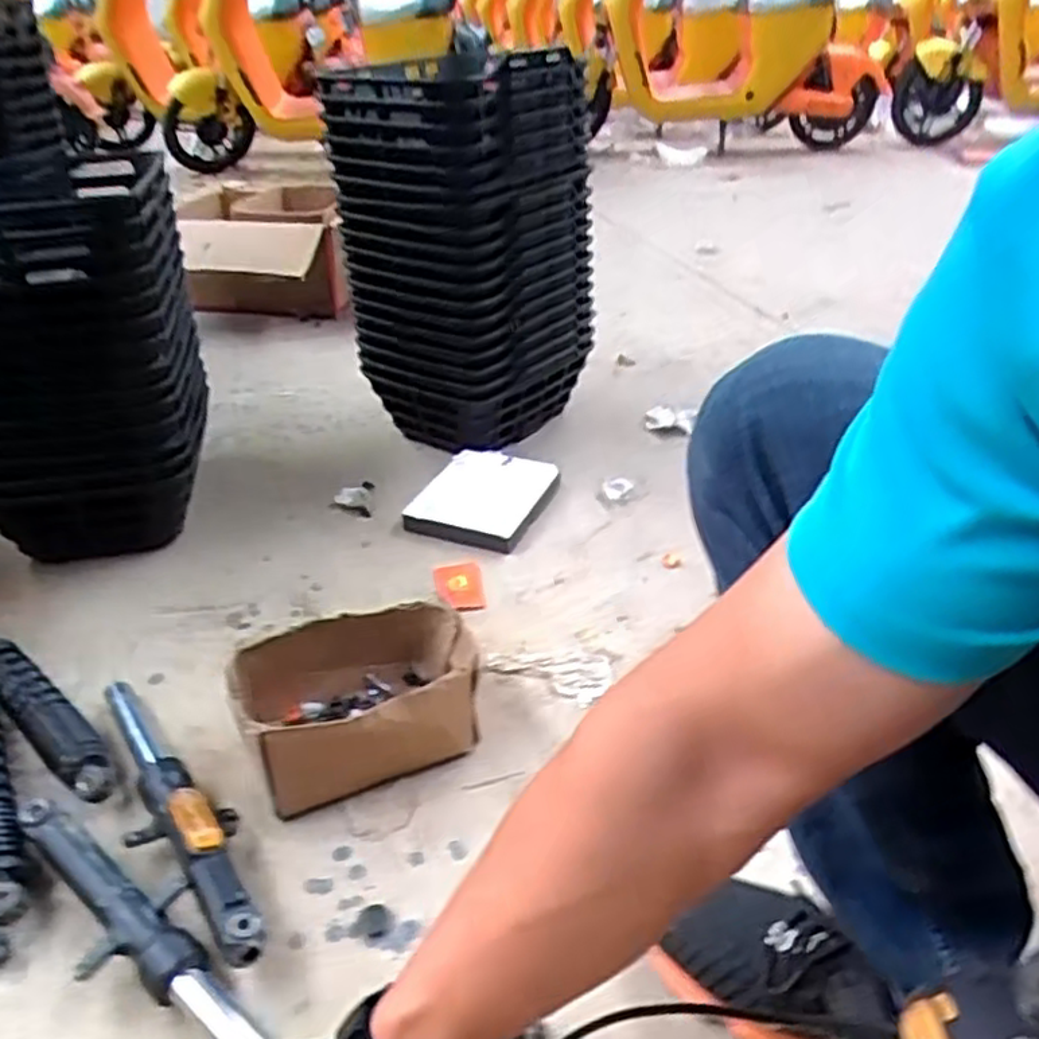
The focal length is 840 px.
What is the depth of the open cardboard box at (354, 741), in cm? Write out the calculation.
Opposite edges: (243, 738), (479, 652)
Actual span ~ 23.2 cm
Span in the image = sqrt((479 - 243)**2 + (738 - 652)**2) = 251 px
Depth = focal length * actual span / span in the image = 840 * 23.2 / 251 = 77.6 cm
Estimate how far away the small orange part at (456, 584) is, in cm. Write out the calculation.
Opposite edges: (434, 586), (483, 586)
Actual span ~ 5.8 cm
Span in the image = 483 - 434 = 49 px
Depth = focal length * actual span / span in the image = 840 * 5.8 / 49 = 99.4 cm
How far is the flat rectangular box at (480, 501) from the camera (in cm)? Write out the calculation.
Opposite edges: (403, 526), (558, 471)
Actual span ~ 22.4 cm
Span in the image = sqrt((558 - 403)**2 + (526 - 471)**2) = 164 px
Depth = focal length * actual span / span in the image = 840 * 22.4 / 164 = 114.7 cm
